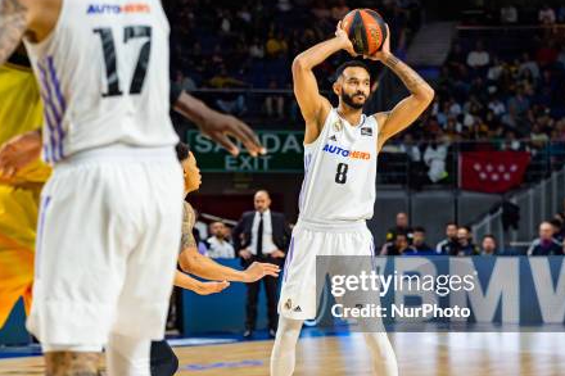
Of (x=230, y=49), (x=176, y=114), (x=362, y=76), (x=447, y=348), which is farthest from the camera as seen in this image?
(x=230, y=49)

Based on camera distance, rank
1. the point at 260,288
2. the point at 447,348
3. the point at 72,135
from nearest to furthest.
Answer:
the point at 72,135 < the point at 447,348 < the point at 260,288

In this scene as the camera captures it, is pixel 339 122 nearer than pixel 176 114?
Yes

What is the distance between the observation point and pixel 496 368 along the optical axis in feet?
46.2

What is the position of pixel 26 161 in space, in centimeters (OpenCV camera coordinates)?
(-91, -10, 488)

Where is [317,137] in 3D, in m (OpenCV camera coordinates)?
(0.23, -0.32, 8.89)

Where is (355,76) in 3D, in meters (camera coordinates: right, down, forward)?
(0.46, -0.70, 8.65)

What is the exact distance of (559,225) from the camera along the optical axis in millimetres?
23301

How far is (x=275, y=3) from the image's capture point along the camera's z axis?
35.0 meters

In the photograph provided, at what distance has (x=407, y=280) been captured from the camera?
21.0m

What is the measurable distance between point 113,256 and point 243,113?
24.3 m

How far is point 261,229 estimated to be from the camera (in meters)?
19.2

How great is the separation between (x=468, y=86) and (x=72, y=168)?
27784mm

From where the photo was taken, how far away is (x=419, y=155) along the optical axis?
27000 mm

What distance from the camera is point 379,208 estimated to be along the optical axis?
27.4 metres

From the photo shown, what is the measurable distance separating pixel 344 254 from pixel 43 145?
4.12 meters

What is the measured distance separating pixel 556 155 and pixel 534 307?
656 centimetres

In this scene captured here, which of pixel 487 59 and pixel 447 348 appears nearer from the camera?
pixel 447 348

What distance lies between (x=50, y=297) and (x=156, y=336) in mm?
501

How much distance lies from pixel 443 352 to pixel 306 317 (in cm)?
803

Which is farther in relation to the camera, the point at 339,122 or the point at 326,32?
the point at 326,32

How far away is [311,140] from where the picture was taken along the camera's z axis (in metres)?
8.91

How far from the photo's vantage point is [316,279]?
8.85 meters
